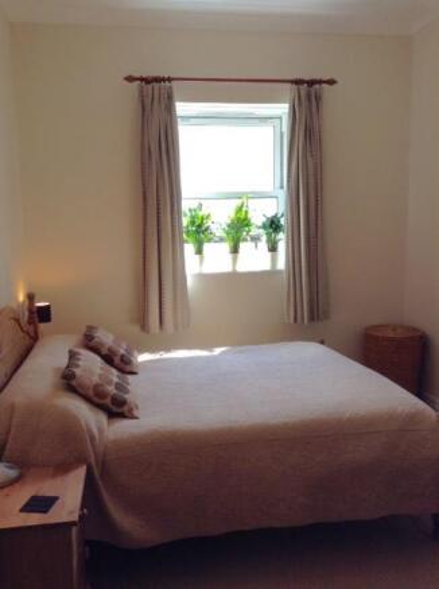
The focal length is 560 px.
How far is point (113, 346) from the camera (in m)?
3.342
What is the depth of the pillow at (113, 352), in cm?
340.6
